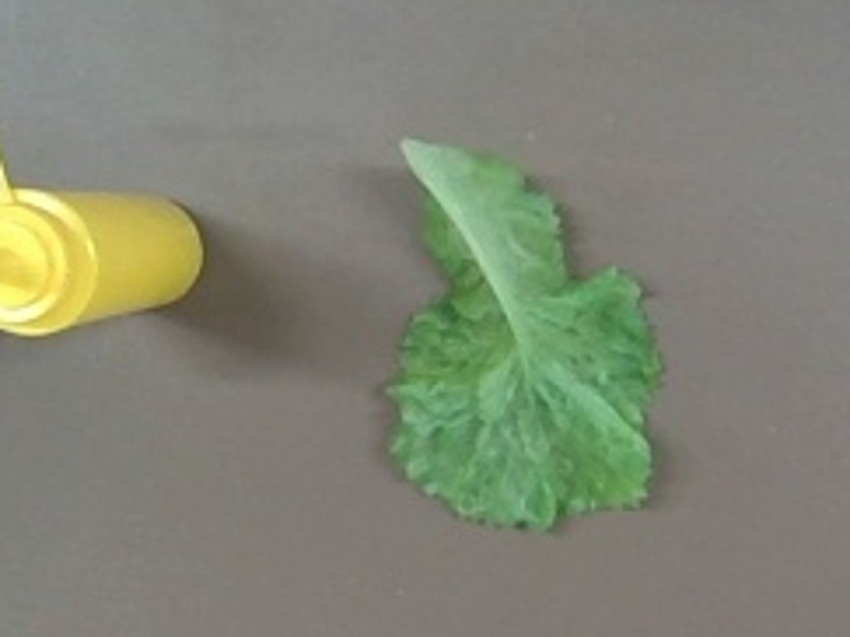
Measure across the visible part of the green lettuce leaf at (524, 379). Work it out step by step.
Actual span ≈ 14.3 cm
Edges: (516, 526), (536, 187)
Span in the image = √((536 − 516)² + (526 − 187)²) = 340 px
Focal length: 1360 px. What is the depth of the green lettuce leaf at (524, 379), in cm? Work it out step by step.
Distance from the camera = focal length × actual span ÷ span in the image = 1360 × 14.3 ÷ 340 = 57.2 cm
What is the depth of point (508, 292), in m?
0.546
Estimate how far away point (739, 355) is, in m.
0.577
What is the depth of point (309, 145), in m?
0.567
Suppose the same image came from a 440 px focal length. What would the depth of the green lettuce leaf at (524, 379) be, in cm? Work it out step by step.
Distance from the camera = focal length × actual span ÷ span in the image = 440 × 14.3 ÷ 340 = 18.5 cm
